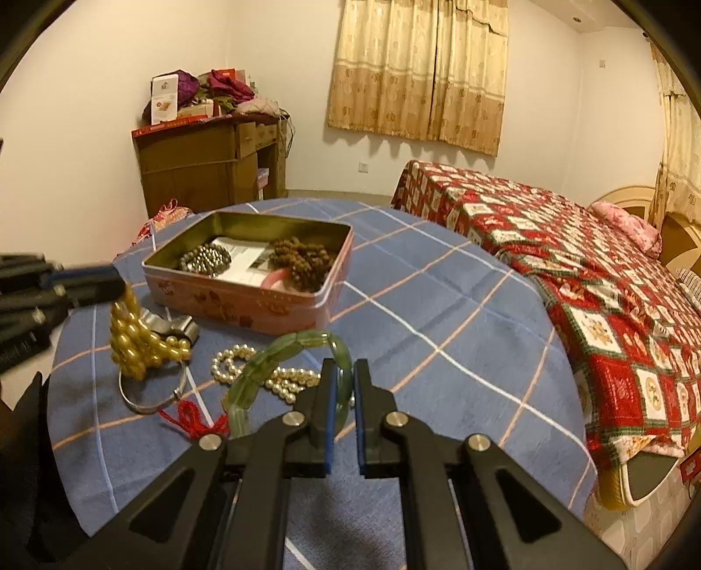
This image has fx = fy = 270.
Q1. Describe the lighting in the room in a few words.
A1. Dim, warm indoor light

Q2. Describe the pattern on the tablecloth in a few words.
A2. White and orange crossing lines on blue

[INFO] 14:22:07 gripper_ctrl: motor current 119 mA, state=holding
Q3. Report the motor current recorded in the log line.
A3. The recorded motor current is 119 mA.

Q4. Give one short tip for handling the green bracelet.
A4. Grip it gently and avoid pulling on it, so the beads don't chip or come loose.

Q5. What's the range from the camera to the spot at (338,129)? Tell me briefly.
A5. Roughly 1.903 metres from the viewpoint.

